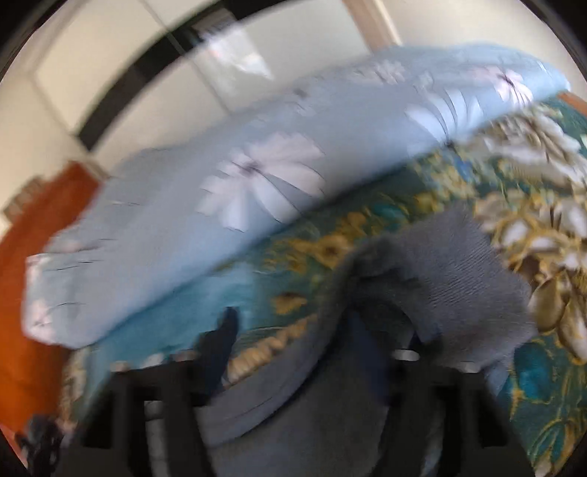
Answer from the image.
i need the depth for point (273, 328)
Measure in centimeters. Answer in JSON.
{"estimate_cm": 20.4}

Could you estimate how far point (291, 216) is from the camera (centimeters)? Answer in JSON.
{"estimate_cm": 27.5}

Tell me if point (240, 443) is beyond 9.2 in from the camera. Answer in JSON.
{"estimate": false}

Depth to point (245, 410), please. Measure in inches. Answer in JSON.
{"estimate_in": 5.6}

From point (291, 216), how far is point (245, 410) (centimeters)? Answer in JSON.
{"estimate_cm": 21.5}

